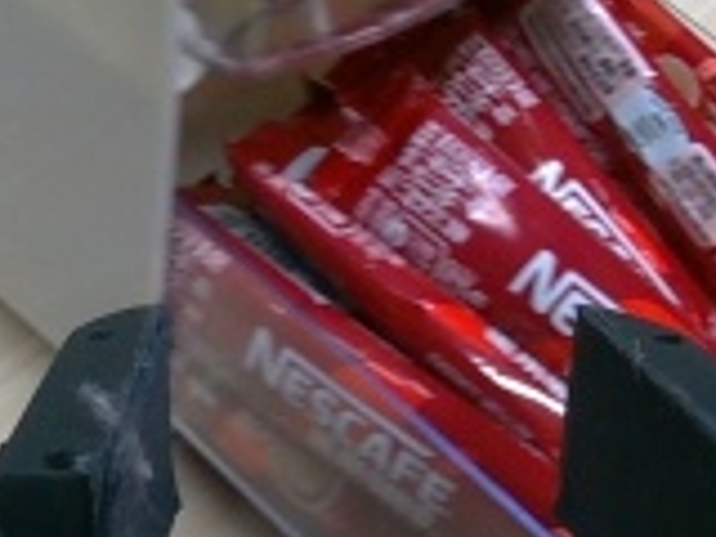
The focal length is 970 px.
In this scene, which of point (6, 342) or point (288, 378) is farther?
point (6, 342)

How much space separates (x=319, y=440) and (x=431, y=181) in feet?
0.153

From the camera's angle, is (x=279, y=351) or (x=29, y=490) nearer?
(x=29, y=490)

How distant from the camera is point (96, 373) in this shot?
0.087m

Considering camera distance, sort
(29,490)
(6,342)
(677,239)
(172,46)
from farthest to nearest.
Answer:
1. (6,342)
2. (677,239)
3. (172,46)
4. (29,490)

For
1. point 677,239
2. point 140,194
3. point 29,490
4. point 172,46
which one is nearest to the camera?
point 29,490

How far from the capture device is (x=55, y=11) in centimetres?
12.9

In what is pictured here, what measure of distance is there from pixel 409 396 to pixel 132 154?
0.174 ft

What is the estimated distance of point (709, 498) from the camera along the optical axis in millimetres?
77

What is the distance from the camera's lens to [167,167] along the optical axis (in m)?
0.133

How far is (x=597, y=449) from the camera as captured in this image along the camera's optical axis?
96mm

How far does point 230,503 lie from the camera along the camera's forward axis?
0.657 ft

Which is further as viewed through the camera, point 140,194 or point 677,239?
point 677,239

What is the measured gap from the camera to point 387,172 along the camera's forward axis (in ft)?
0.546

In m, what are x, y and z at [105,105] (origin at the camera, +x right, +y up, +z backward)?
(-0.035, 0.023, -0.134)

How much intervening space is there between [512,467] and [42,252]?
0.298ft

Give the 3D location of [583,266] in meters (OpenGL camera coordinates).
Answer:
(0.035, 0.000, -0.157)

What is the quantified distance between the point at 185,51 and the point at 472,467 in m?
0.069

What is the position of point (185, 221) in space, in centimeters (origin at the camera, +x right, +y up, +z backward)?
(-2.8, 0.8, -15.9)

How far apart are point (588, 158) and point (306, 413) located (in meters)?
0.071

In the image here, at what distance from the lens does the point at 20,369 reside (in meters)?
0.210

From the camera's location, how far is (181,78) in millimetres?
123
